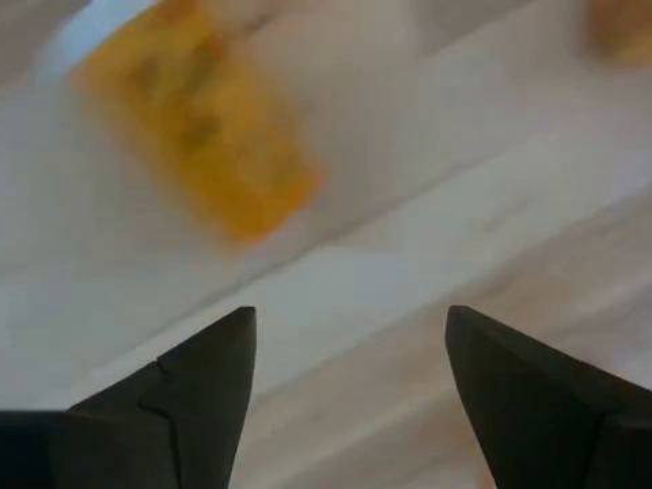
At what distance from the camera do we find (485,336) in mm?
86

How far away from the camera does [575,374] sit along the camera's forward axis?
0.070 m

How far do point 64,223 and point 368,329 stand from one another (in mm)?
119

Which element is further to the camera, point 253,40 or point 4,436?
point 253,40

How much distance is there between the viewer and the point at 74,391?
0.163m

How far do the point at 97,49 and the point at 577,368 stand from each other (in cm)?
15.1

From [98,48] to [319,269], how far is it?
104 millimetres

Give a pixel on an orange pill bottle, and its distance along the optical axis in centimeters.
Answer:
[201, 116], 14.5 centimeters

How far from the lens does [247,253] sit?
162 millimetres

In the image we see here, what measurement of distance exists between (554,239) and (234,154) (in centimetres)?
13.6

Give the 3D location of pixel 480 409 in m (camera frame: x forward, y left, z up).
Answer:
(0.090, -0.031, -0.033)

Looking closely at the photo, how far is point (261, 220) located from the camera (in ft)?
0.522

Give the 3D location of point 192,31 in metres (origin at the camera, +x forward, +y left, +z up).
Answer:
(0.138, 0.042, 0.067)

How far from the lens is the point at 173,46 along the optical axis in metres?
0.138

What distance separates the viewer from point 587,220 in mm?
188

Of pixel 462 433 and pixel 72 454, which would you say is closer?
pixel 72 454

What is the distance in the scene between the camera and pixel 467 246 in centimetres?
18.0

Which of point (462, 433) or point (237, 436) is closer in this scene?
point (237, 436)
